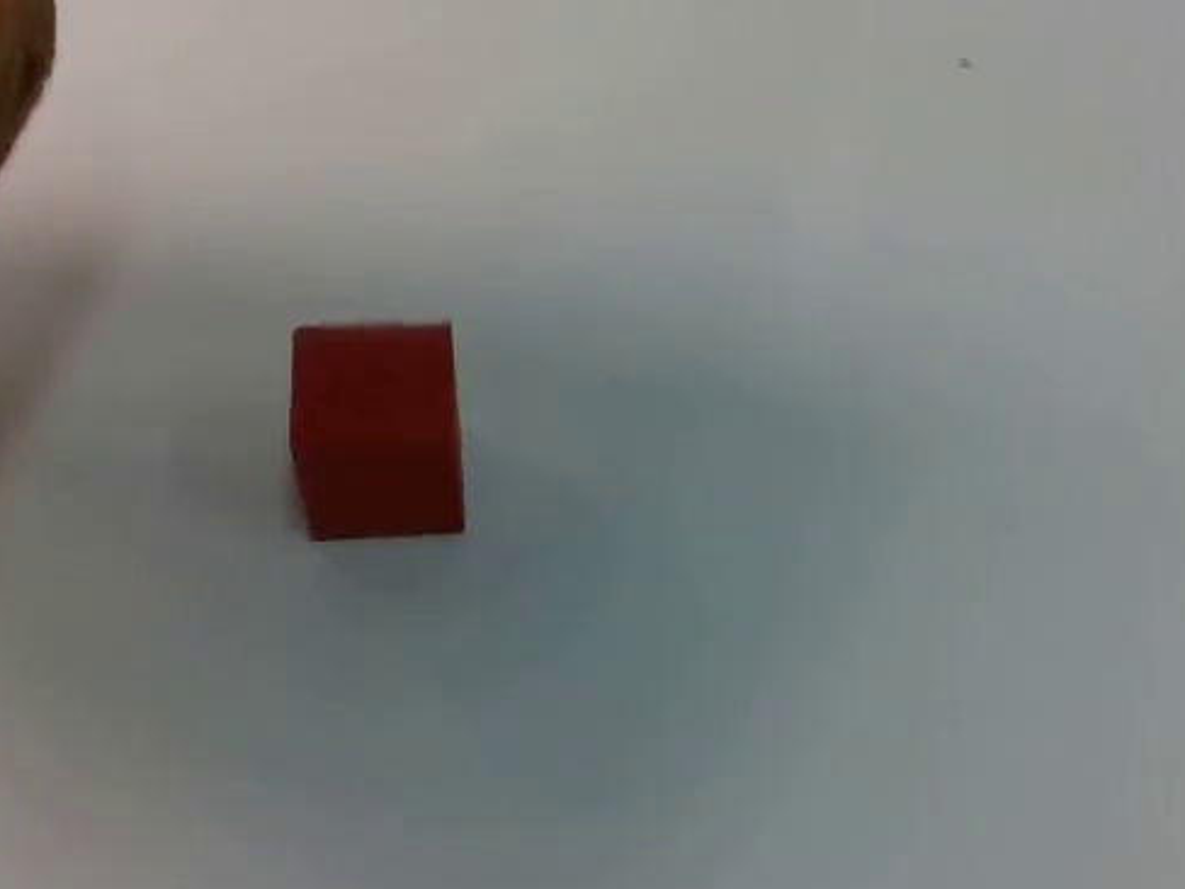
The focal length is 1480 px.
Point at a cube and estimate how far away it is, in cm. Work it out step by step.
Location: (377, 428)
Endpoints: (369, 323), (380, 536)
Size in pixels = √((380 - 369)² + (536 - 323)²) = 213 px
Actual size ≈ 6.6 cm
Depth = focal length · actual size / size in pixels = 1480 · 6.6 / 213 = 45.9 cm
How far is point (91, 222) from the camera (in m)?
0.56
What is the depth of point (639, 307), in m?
0.54
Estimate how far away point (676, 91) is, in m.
0.62
